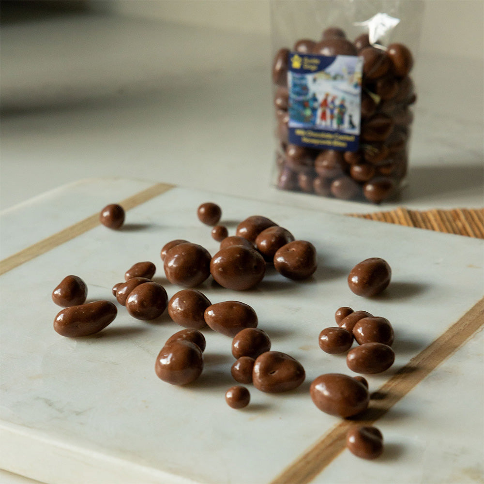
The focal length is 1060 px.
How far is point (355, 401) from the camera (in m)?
0.382
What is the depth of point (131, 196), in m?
0.574
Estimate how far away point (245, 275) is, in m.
0.458
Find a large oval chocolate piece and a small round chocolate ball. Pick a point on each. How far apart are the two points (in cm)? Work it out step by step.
Large oval chocolate piece: at (84, 319), depth ≈ 43.1 cm
Small round chocolate ball: at (237, 267), depth ≈ 45.6 cm
Offset across the image ≈ 6.5 cm
Depth offset = 45.6 - 43.1 = 2.5 cm
Total distance = sqrt(offset across the image^2 + depth offset^2) = sqrt(6.5^2 + 2.5^2) = 7.0 cm
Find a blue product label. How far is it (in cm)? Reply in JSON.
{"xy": [325, 100], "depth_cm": 69.7}
